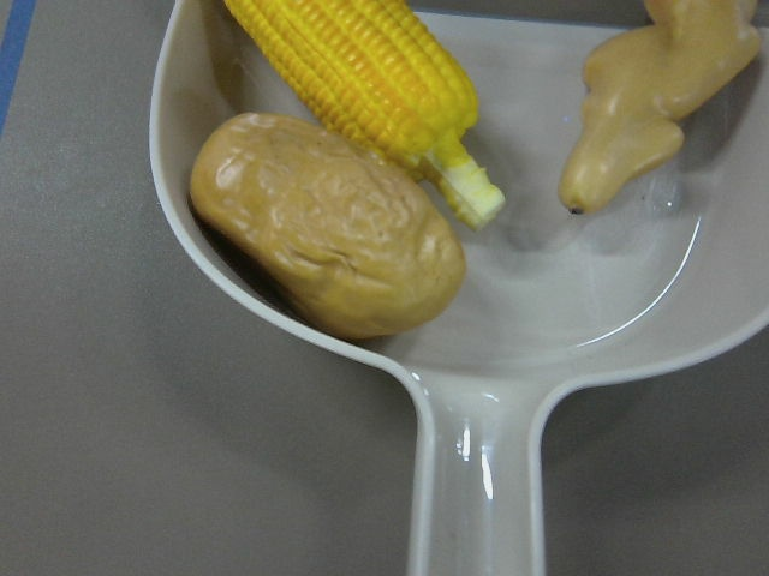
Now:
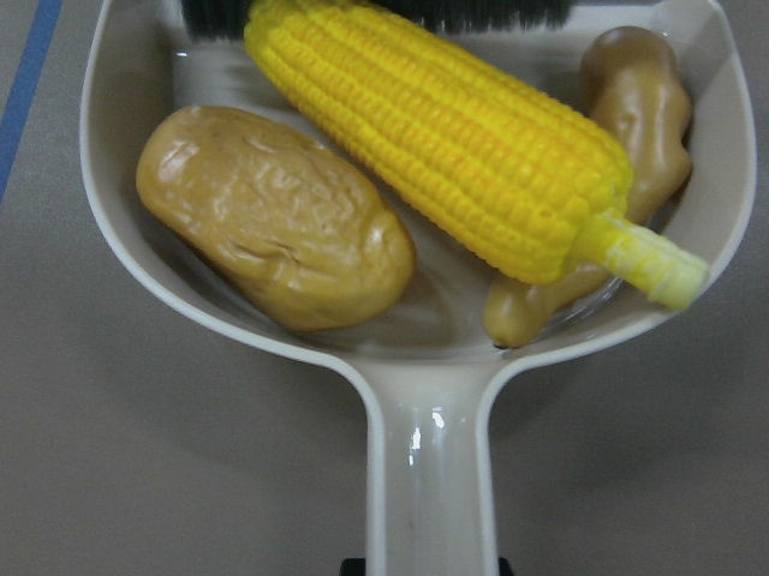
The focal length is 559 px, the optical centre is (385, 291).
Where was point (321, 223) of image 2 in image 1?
moved
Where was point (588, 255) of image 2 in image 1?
moved
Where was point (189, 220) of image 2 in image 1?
moved
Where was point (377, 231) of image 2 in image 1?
moved
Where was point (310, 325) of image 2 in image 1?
moved
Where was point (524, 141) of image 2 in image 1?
moved
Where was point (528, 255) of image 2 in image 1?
moved
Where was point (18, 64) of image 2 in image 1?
out of view
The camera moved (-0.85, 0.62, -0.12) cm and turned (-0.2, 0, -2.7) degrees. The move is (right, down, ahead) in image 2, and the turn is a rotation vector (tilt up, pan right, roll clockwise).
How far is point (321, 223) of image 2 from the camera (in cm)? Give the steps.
Match in image 1: it moved, so can't triangulate
Depth ≈ 16.4 cm
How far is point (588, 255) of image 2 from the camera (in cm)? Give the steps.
Match in image 1: it moved, so can't triangulate
Depth ≈ 15.5 cm
